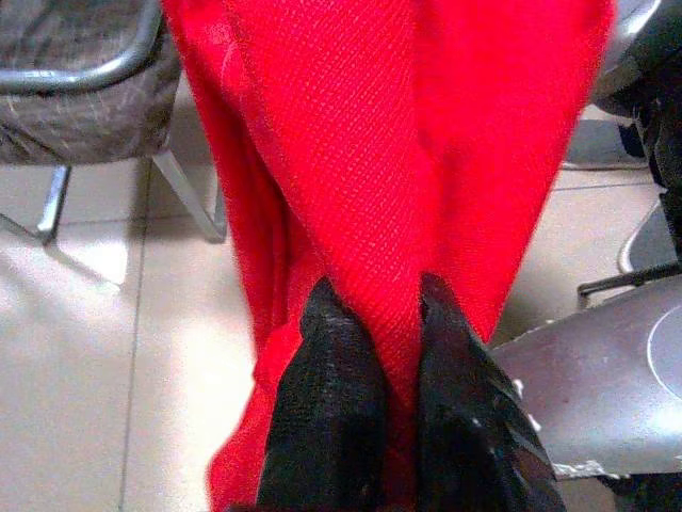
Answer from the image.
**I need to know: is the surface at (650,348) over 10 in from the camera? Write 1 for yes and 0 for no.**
0

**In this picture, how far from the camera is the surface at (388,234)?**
approximately 6.6 cm

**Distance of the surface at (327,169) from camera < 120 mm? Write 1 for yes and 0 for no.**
1

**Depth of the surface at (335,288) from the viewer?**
approximately 6.9 cm

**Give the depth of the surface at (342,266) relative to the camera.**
approximately 6.6 cm

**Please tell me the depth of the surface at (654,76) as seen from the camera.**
approximately 20.8 cm

